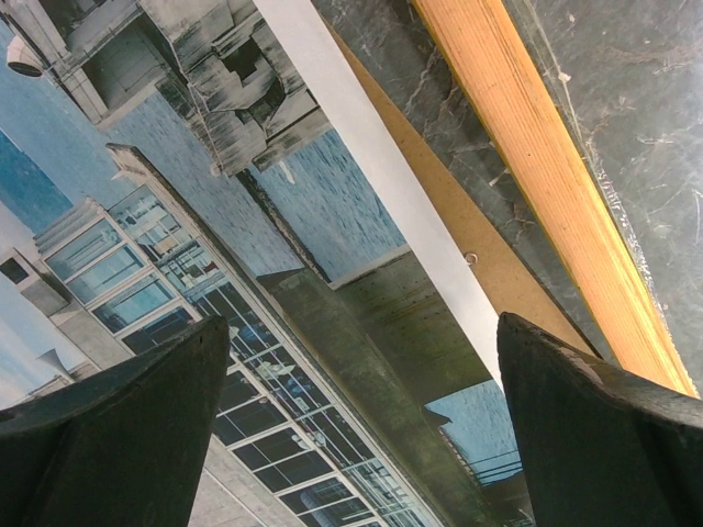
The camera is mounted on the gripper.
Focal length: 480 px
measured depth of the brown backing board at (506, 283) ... 0.166m
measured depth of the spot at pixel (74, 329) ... 0.196m
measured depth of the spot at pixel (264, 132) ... 0.150m
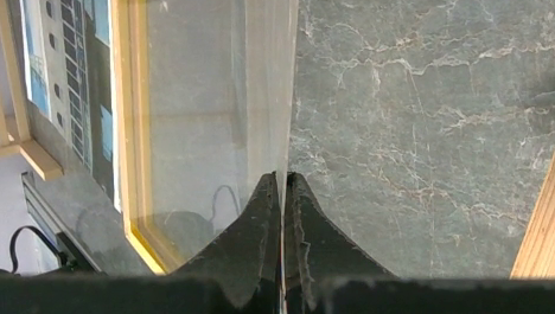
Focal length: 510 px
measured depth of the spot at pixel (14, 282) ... 0.035m
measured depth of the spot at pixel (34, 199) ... 0.850m
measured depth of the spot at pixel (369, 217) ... 0.239m
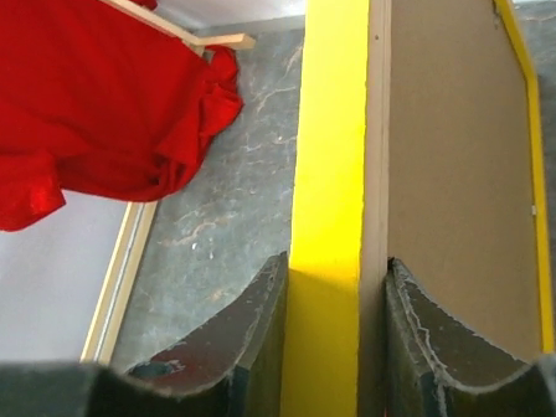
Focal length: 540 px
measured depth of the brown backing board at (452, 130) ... 0.206m
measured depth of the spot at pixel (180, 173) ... 0.813m
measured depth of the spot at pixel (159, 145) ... 0.809m
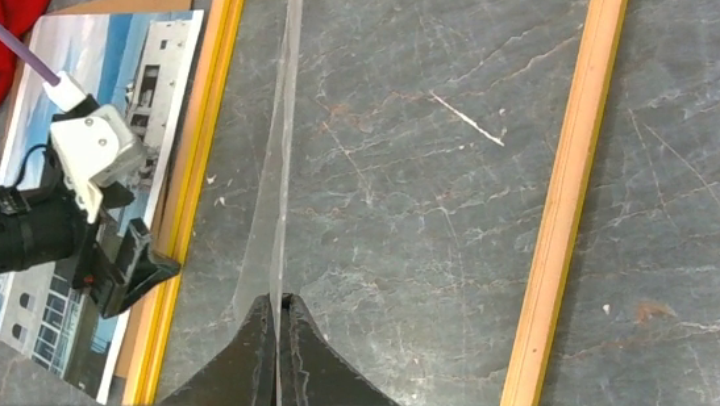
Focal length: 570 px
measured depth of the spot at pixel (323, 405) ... 0.076m
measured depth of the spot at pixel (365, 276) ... 0.424m
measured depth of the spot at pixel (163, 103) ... 0.550m
